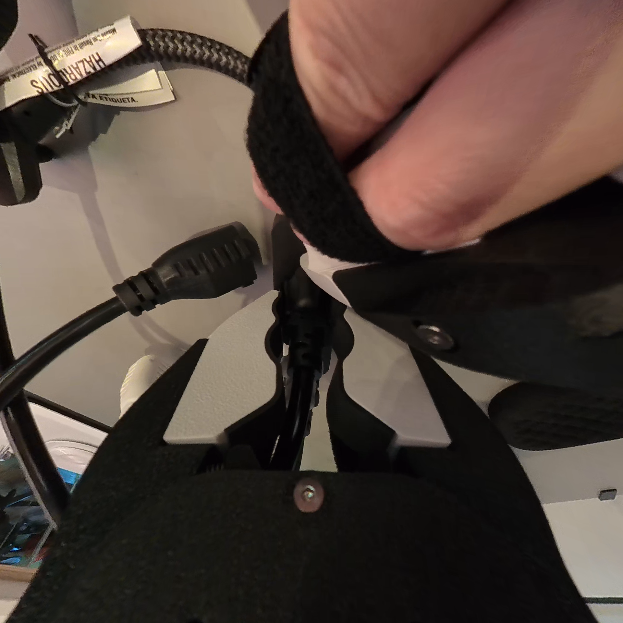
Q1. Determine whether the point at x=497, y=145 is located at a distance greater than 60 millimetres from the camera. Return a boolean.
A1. false

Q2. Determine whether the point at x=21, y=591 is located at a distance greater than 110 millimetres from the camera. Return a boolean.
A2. true

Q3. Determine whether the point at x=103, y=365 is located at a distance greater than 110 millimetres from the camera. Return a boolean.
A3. true

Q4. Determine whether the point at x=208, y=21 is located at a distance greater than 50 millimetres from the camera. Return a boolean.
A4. true

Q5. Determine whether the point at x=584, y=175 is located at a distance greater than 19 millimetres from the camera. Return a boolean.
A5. true

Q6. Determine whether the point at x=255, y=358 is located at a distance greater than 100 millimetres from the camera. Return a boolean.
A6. false

